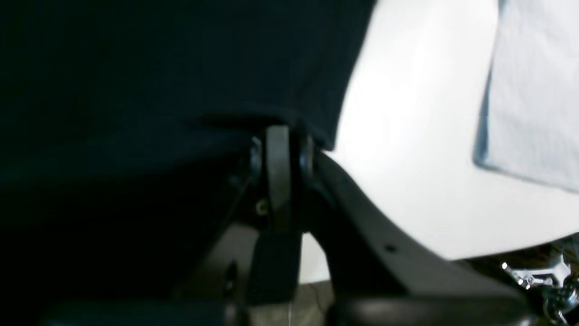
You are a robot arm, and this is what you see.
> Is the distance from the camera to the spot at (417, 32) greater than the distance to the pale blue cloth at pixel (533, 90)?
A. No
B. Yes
A
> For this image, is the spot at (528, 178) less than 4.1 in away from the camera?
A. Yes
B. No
B
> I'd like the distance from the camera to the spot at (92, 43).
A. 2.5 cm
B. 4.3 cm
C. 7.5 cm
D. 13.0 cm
D
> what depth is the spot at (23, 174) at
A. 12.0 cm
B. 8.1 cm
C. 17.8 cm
A
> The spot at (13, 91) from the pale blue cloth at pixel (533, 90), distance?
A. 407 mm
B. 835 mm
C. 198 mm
A
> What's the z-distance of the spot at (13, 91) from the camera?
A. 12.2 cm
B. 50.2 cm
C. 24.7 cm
A
